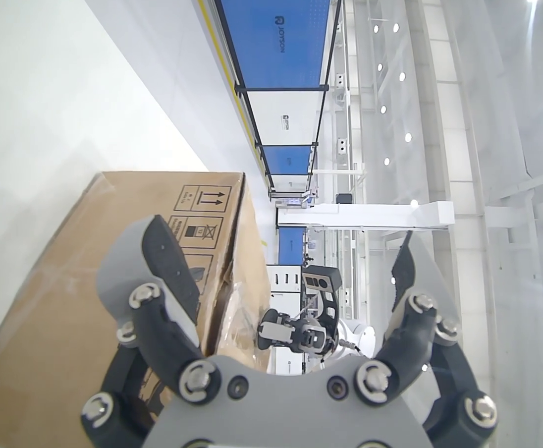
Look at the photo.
sensor-to-surface at (504, 209) distance	338 centimetres
the surface at (141, 25) distance from viewpoint	119 centimetres
the surface at (524, 286) range from camera	290 centimetres
